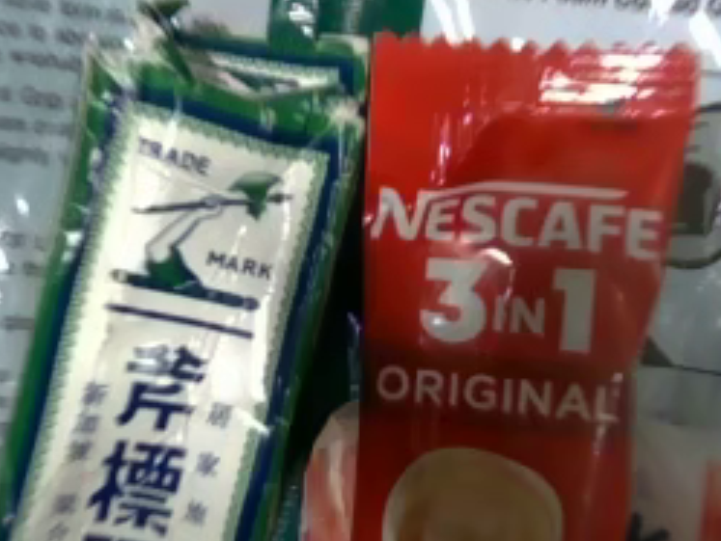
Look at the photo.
distance camera to the surface at (270,383):
9.8 cm
the surface at (285,345) camera depth:
9.8 cm
deeper of the surface at (496,21) and the surface at (36,394):
the surface at (496,21)
the surface at (10,117) z distance from camera:
12.5 cm
3D dist the surface at (270,383) to the surface at (369,530):
1.9 cm
the surface at (369,530) depth:
10.0 cm
